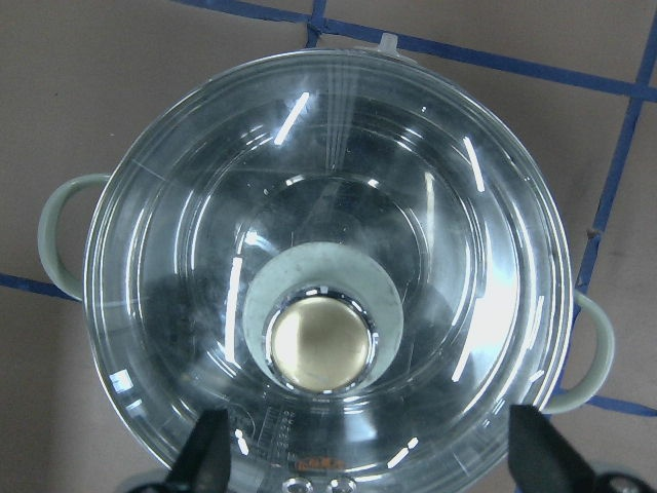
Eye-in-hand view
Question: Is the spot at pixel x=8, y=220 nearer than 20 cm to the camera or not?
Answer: Nope

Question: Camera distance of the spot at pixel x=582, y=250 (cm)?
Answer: Estimated at 36 cm.

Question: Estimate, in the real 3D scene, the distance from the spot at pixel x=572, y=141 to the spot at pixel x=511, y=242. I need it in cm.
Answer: The distance is about 17 cm.

